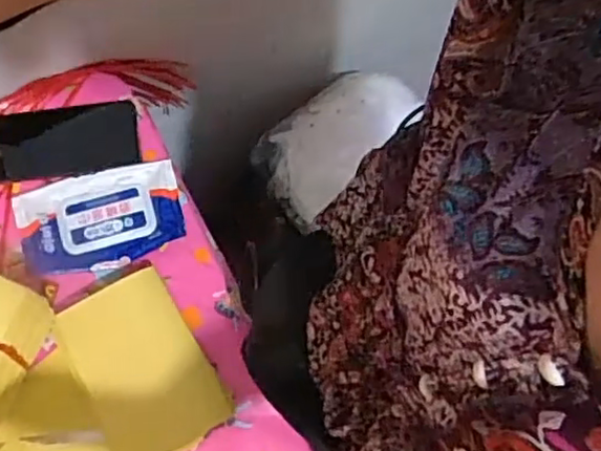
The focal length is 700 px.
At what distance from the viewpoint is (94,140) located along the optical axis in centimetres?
91.9

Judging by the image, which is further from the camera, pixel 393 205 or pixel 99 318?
pixel 99 318

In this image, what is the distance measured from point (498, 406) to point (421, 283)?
0.232 feet

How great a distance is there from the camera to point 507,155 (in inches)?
11.52

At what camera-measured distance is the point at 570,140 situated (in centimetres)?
26.7

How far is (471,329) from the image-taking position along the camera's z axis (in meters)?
0.322

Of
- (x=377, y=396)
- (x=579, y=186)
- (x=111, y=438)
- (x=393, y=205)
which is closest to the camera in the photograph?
(x=579, y=186)

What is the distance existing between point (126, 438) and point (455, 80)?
0.463m

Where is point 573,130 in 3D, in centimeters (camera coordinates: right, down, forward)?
(9.9, -3.5, 26.6)

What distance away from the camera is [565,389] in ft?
0.914

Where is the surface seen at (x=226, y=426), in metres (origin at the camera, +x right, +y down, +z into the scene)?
(-0.073, 0.194, 0.673)

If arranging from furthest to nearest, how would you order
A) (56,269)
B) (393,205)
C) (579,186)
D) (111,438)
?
(56,269), (111,438), (393,205), (579,186)

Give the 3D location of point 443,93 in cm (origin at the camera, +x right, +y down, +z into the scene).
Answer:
(6.4, -6.0, 32.4)

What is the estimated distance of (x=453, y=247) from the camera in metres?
0.317

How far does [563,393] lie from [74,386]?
507mm

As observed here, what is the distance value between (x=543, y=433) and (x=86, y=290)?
515mm

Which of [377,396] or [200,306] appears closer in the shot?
[377,396]

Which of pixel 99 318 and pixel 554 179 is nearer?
pixel 554 179

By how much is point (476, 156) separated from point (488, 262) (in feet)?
0.148

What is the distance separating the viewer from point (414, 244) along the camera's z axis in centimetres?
35.2

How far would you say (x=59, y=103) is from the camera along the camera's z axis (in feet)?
2.449

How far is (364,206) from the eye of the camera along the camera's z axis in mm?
486

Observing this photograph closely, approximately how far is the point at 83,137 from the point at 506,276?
726 mm
